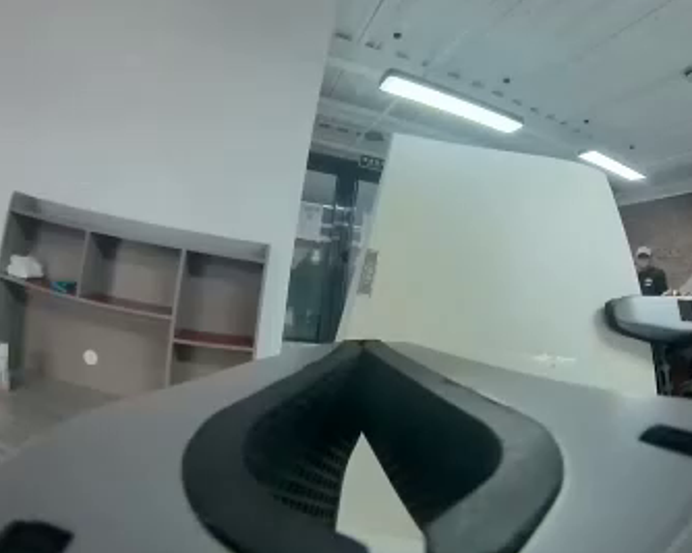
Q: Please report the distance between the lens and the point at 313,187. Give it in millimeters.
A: 3554 mm, roughly.
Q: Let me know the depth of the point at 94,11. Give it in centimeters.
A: Estimated at 80.7 cm.
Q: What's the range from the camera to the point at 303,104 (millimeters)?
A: I'd say 1118 mm.
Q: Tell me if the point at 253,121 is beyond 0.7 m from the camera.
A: Yes.
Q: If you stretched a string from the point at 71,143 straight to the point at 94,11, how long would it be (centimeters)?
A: Around 62.4 cm, point to point.
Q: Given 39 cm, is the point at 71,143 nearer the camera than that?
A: No.
